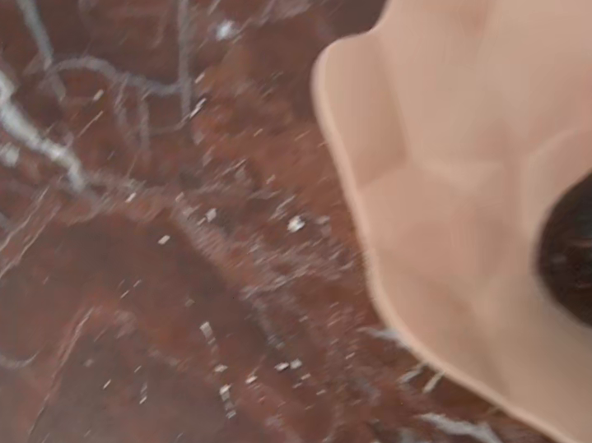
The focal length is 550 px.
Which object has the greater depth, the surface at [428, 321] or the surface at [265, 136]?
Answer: The surface at [265, 136].
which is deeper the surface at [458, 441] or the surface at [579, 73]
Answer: The surface at [579, 73].
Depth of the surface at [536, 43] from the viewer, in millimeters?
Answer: 279 millimeters.
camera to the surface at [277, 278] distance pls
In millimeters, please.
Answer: 257 millimeters.
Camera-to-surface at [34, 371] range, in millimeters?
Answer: 245 millimeters.
